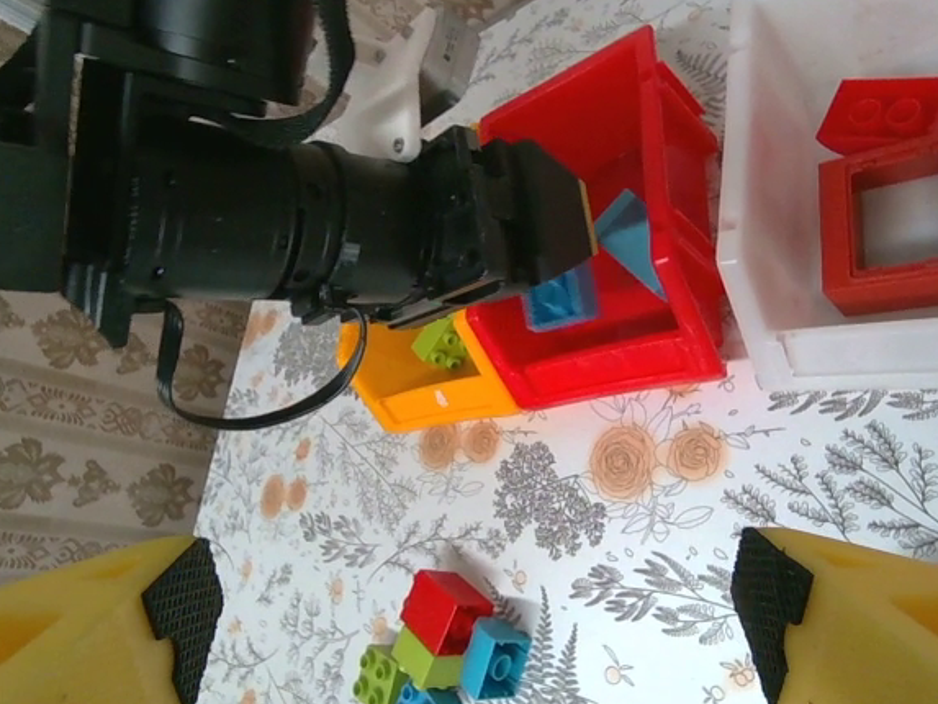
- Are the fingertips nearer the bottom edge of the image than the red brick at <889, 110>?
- Yes.
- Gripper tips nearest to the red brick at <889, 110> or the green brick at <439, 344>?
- The red brick.
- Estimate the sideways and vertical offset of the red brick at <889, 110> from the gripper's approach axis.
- Right: 18.5 cm, up: 3.7 cm.
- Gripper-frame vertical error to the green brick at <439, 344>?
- Down: 12.8 cm.
